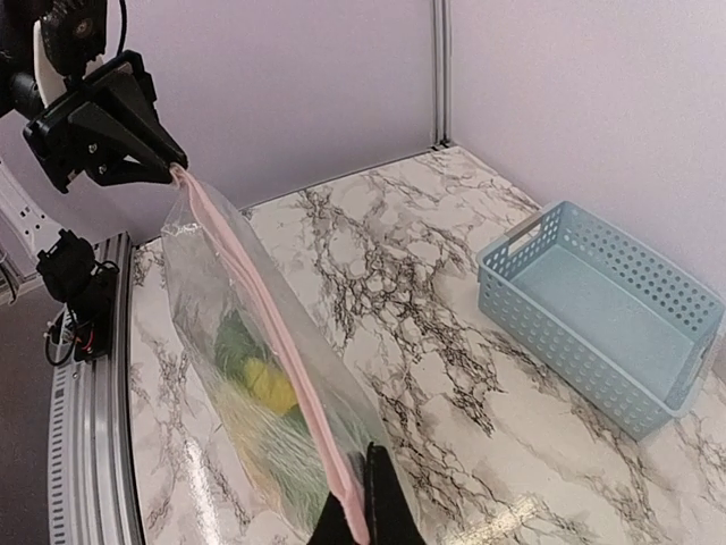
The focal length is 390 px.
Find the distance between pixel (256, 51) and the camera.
606 mm

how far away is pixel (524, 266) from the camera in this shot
518 mm

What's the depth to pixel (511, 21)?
533 mm

